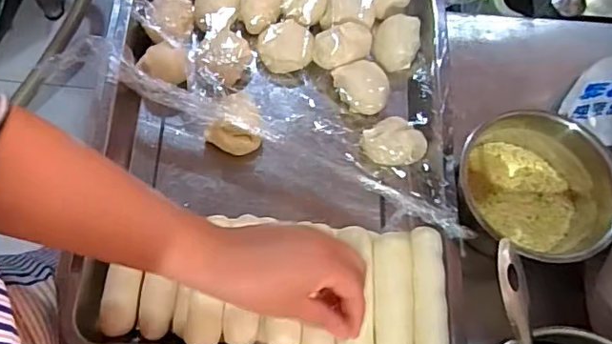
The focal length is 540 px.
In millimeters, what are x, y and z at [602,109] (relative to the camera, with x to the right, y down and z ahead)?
(278, -62, 561)

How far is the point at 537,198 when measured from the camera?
0.576m

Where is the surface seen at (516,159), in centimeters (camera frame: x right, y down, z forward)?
(20.7, -1.4, 58.3)

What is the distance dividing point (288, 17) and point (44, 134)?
0.317m

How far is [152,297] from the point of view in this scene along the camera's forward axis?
0.483 m

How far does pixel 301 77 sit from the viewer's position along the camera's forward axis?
588mm

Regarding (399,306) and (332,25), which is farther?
(332,25)

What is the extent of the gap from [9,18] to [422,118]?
1360mm

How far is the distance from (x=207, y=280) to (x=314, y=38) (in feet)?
1.018

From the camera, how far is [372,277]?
495 mm

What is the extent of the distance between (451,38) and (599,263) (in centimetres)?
28.4

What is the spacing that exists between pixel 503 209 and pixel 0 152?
462 millimetres

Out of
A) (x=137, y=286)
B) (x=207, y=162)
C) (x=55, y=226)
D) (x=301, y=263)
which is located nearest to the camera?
(x=55, y=226)

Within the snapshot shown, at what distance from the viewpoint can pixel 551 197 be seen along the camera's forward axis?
1.891 feet

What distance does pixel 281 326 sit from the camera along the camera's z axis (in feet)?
1.511

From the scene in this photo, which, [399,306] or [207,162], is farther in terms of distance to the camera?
[207,162]

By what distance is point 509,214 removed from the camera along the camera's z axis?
570mm

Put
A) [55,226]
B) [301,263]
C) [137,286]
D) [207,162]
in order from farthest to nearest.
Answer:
[207,162], [137,286], [301,263], [55,226]

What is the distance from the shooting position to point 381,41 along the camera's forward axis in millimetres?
597

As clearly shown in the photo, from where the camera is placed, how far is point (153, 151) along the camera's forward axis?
55.0 centimetres

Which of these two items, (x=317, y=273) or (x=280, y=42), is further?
(x=280, y=42)

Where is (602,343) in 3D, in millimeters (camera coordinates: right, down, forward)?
(214, 125, 447)

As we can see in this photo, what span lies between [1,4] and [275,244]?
4.639ft
